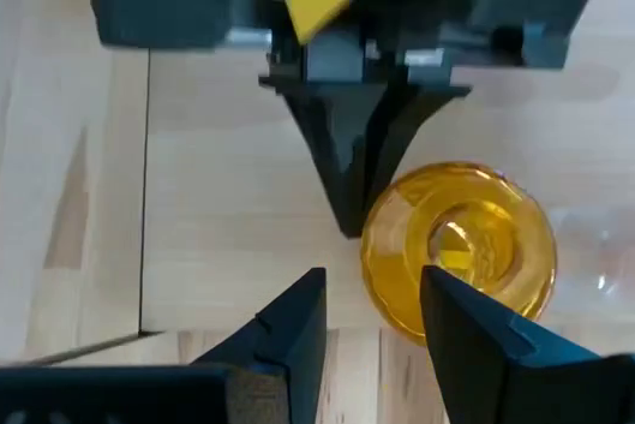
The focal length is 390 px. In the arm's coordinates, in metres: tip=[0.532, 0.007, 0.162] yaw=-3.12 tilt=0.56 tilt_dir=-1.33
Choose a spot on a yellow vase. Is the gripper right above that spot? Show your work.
Yellow vase: pixel (454, 220)
Going straight down, the gripper lands at: (379, 285)
Gap right in the picture ~ 0.029 m
Gap up in the picture ~ 0.024 m
Picture right, in the arm's axes = (cos(yaw), sin(yaw)) = (cos(-3.12), sin(-3.12)) = (-1.000, -0.022)
Picture up, in the arm's axes = (-sin(yaw), cos(yaw)) = (0.022, -1.000)
Move = gap right * picture right + gap up * picture up = 0.029 * (-1.000, -0.022) + 0.024 * (0.022, -1.000) = (-0.028, -0.025) m
Target = tip + move = (0.532, 0.007) + (-0.028, -0.025) = (0.504, -0.018) m
Distance to move = sqrt((-0.028)**2 + (-0.025)**2) = 0.038 m
Lined up (within 0.02 m)? 0.038 >= 0.02, so no
